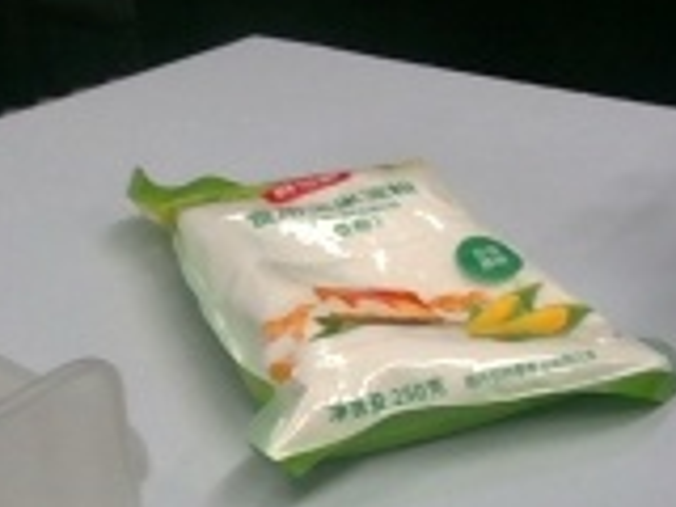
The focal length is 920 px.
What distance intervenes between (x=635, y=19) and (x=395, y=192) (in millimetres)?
609

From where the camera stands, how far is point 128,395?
1.037 feet

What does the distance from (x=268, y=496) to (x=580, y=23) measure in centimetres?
77.8

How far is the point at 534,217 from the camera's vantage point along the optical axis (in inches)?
17.40

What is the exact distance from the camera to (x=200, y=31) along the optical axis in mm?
1440

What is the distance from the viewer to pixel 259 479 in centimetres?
27.6

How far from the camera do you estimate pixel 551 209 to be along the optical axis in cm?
45.2

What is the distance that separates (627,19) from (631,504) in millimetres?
729

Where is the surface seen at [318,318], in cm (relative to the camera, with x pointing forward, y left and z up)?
(30.0, 0.6, -2.1)

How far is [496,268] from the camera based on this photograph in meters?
0.346

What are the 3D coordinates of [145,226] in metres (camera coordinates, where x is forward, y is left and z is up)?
(0.443, 0.093, 0.013)

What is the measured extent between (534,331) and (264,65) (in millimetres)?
444

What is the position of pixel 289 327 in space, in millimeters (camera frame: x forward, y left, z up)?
(298, 16, -24)

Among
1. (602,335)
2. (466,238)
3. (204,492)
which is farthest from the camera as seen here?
(466,238)

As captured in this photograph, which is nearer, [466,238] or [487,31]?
[466,238]

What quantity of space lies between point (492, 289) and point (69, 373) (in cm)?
20.0

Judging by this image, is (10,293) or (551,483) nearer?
(551,483)

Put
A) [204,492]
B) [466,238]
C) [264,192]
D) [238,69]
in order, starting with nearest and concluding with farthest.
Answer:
[204,492] < [466,238] < [264,192] < [238,69]

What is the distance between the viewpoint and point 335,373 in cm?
27.8

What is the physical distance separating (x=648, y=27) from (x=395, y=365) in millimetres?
712

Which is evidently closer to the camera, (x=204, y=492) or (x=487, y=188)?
(x=204, y=492)

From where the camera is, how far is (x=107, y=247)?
42.1 cm

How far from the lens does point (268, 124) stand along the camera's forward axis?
574mm
